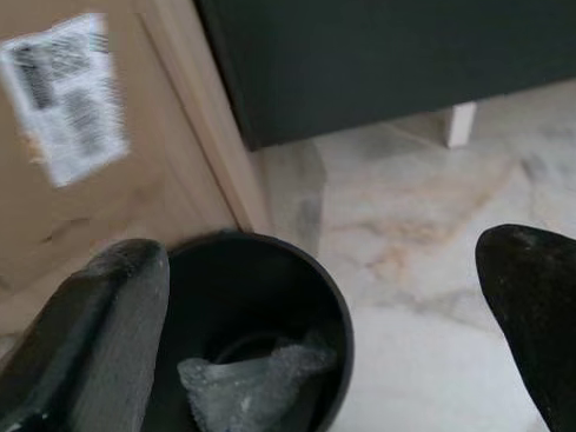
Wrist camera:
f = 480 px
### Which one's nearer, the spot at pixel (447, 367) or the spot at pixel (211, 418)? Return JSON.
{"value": "spot at pixel (211, 418)"}

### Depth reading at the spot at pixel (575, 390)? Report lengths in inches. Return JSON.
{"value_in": 2.9}

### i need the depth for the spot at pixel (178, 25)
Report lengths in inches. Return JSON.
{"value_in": 16.9}

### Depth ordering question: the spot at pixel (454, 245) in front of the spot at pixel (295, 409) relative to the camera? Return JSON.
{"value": false}

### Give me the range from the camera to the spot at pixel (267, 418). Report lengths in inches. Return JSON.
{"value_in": 23.9}

